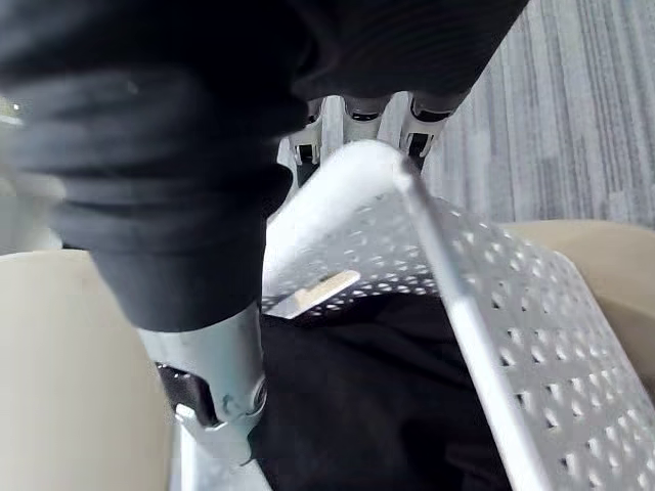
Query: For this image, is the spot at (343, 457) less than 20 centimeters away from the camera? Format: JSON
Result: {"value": true}
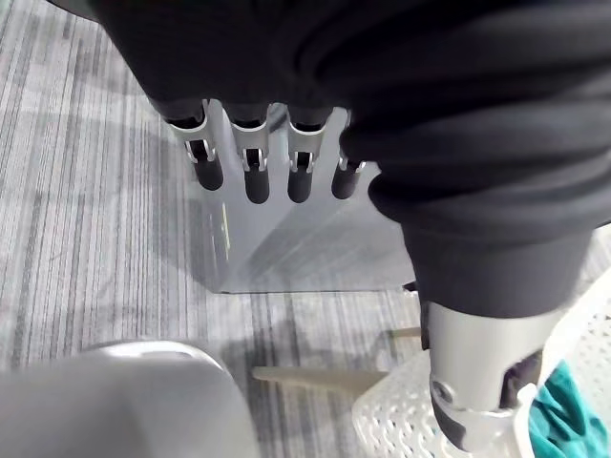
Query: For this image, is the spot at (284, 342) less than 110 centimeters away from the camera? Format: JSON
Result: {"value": true}
